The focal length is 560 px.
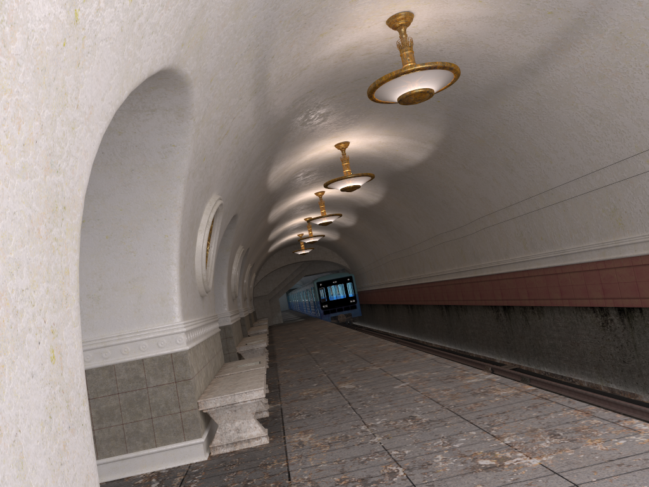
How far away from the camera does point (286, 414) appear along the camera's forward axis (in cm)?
626

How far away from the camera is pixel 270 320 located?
31.0 metres

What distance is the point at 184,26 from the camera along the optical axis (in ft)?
10.8

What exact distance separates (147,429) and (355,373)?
3884 mm

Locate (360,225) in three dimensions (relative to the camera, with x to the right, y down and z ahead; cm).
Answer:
(132, -65, 2037)

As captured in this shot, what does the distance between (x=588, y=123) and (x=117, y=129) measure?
569 cm

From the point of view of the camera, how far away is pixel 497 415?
463cm

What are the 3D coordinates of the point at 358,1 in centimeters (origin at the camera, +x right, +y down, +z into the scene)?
(33, -233, 542)

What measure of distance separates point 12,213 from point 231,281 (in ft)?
34.4

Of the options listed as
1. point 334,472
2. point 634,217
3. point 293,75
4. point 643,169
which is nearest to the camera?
point 334,472

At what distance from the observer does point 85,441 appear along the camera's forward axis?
7.31 ft

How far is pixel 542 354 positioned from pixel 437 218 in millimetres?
4460

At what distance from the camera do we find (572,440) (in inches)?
146

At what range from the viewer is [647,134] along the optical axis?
21.0 ft

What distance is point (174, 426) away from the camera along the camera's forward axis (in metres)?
4.96

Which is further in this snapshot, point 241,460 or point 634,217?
point 634,217

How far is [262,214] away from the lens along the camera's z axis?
44.8 feet

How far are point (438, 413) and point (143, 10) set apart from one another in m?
4.00

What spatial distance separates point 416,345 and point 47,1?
52.6 feet

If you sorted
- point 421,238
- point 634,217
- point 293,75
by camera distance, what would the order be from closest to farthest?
point 293,75, point 634,217, point 421,238

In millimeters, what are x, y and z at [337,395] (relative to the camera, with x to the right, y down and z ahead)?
(158, 1841, 6816)

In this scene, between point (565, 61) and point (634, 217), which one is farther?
point (634, 217)

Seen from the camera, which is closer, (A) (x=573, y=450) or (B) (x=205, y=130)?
(A) (x=573, y=450)
